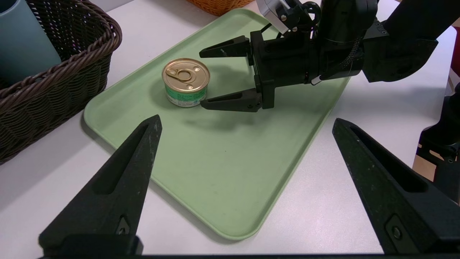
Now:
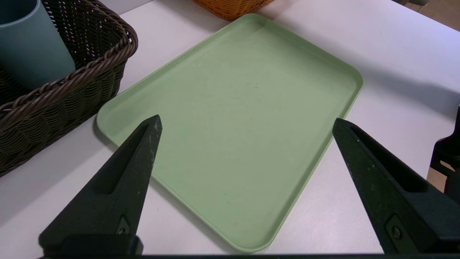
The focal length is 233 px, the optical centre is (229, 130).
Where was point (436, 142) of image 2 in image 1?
[422, 131]
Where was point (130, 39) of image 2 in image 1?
[114, 33]
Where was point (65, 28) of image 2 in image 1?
[50, 24]
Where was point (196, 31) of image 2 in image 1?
[185, 27]
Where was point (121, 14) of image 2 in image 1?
[109, 11]
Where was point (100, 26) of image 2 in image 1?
[85, 21]
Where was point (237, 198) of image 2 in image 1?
[224, 189]
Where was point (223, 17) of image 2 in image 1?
[211, 12]
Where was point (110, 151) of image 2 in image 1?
[99, 147]
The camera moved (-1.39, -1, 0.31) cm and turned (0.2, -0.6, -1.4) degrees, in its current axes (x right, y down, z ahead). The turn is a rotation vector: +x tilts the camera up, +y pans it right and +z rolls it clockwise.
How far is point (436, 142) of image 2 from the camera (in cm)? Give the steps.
In image 1: (422, 131)
Lens distortion: small
Corrected for the turn = (422, 131) rotated by (-0.2, 0.6, 1.4) degrees = (426, 137)
Shift in x = 426 - 436 = -10 px
Pixels from centre = 426 - 229 = 197 px
Depth = (focal length · move right - pixels from centre · move ahead) / shift = (233 · (-1.39) - 197 · 0.31) / (-10) = (-323.87 - 61.07) / (-10) = -384.94 / (-10) = 38.5 cm
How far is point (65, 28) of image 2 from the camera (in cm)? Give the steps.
In image 1: (50, 24)
Lens distortion: small
Corrected for the turn = (50, 24) rotated by (-0.2, 0.6, 1.4) degrees = (57, 22)
Shift in x = 57 - 65 = -8 px, too small to triangulate
Estimated depth ≈ 31.8 cm
